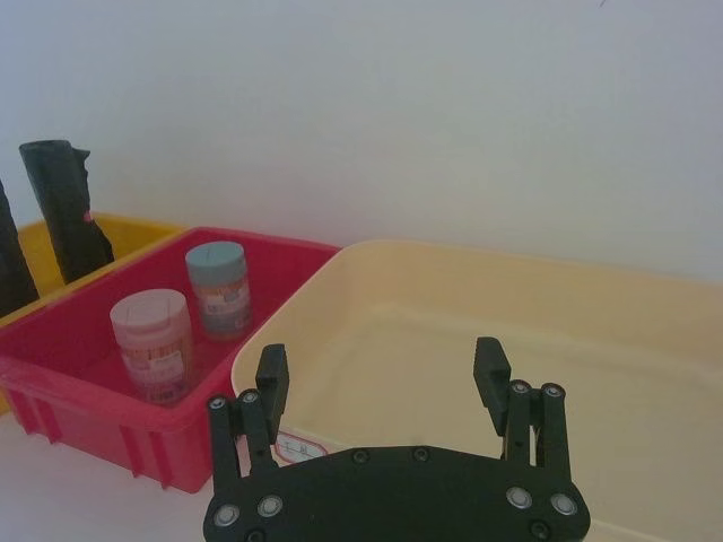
In camera coordinates, the surface at 354,122 has a depth of 16.3 inches.
From the viewpoint of this photo, the surface at 381,55 is 14.8 inches away.
The camera depth at the surface at 356,392 is 14.0 inches.
The distance from the camera to the surface at 592,194 is 14.1 inches.
The distance from the camera to the surface at 702,405 is 13.1 inches.
In camera coordinates, the surface at 512,154 has a depth of 14.5 inches.
Taking depth into account, the surface at 354,122 and the surface at 647,121 are 9.3 inches apart.
